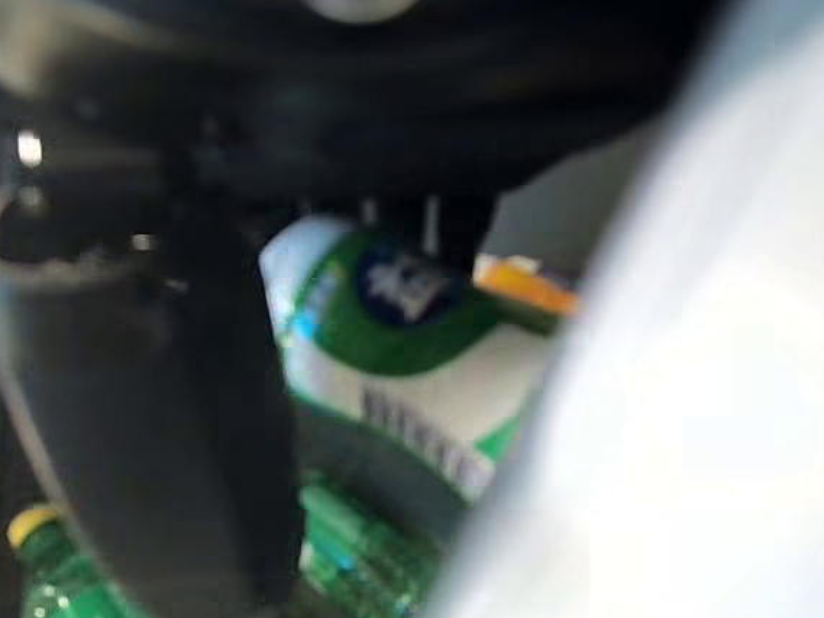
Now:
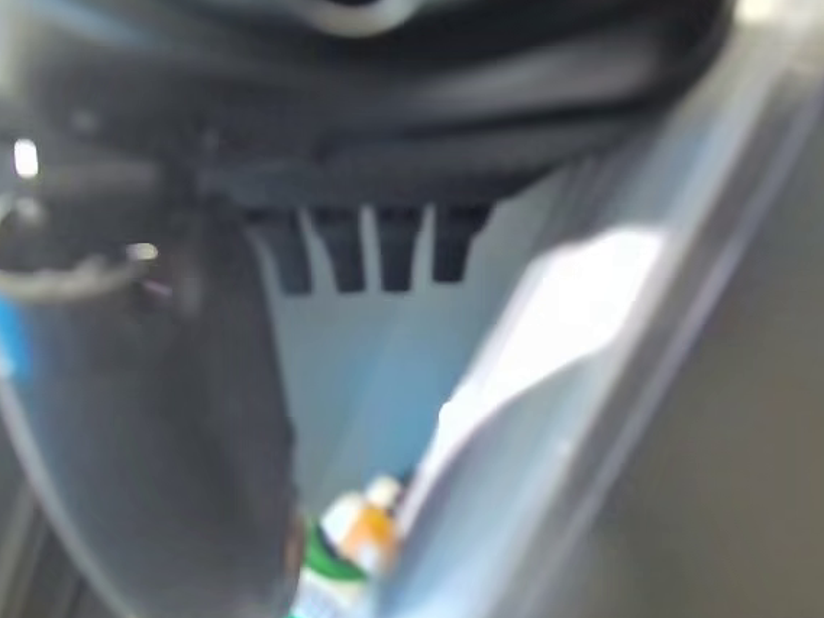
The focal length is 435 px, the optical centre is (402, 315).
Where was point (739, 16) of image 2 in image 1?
out of view
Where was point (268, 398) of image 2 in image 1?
on the gripper
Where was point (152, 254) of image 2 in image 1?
moved
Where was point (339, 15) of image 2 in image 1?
moved
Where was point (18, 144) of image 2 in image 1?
on the gripper
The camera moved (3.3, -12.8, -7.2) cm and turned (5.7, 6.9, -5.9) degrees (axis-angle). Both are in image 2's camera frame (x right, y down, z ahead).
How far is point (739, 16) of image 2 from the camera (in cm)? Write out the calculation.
Same point in image 1: out of view, so can't triangulate
Estimated depth ~ 5.8 cm
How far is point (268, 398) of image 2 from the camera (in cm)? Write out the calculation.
Same point in image 1: it moves with the camera, so can't triangulate
Estimated depth ~ 6.4 cm
